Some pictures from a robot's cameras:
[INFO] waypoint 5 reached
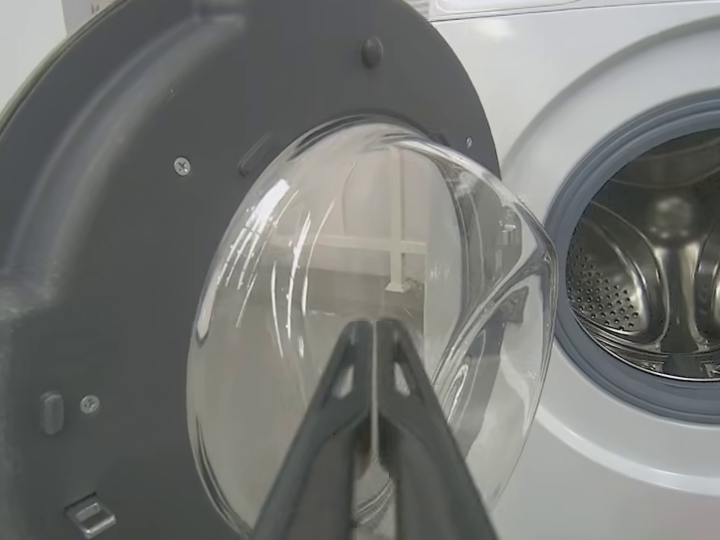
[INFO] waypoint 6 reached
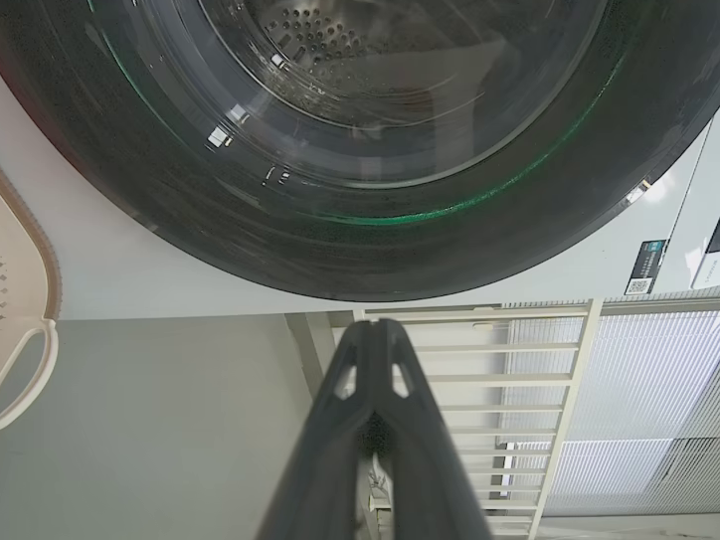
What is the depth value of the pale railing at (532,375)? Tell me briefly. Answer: Its depth is about 1692 millimetres.
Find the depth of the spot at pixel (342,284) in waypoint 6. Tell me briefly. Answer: About 411 millimetres.
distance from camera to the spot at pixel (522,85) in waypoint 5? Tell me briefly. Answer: About 480 millimetres from the camera.
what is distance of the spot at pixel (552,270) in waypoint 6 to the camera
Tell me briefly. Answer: The depth is 396 millimetres.
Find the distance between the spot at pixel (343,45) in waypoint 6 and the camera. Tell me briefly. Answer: 364 millimetres or so.
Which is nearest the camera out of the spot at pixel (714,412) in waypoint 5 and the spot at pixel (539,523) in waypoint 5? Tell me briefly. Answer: Should be the spot at pixel (714,412) in waypoint 5.
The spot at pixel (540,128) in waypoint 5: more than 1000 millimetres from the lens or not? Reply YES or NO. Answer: NO
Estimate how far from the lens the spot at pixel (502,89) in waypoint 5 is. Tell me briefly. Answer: Roughly 487 millimetres from the viewpoint.
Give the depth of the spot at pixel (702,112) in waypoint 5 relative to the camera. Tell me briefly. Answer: The spot at pixel (702,112) in waypoint 5 sits about 426 millimetres away.
